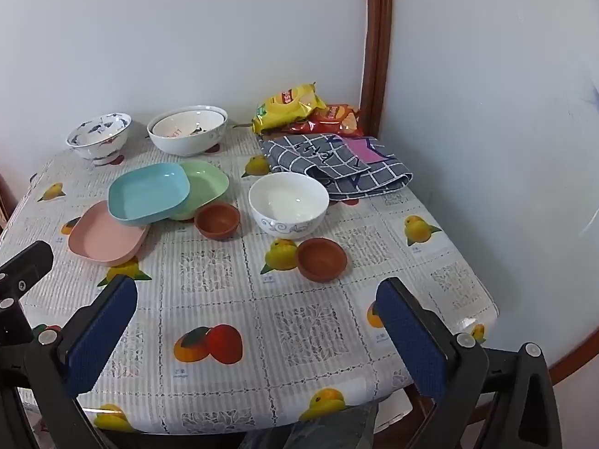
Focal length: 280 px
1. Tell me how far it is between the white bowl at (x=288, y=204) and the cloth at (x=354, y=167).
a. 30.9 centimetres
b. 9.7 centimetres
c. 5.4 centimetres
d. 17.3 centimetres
d.
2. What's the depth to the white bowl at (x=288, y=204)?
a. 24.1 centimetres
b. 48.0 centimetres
b.
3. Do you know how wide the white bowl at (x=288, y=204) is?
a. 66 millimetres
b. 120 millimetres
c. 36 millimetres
b.
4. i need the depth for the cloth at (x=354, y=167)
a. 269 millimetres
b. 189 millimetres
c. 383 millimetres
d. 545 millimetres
d.
